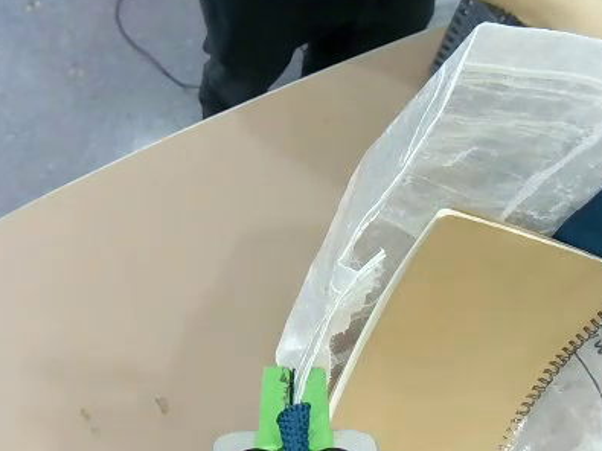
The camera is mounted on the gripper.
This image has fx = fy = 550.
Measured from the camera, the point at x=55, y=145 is 134.0 cm away.
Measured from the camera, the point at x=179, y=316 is 40.6 cm away.
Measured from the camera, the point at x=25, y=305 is 39.0 cm away.
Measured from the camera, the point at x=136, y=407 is 38.1 cm away.
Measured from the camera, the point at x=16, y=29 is 142.8 cm away.
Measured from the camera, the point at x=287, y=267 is 42.9 cm away.
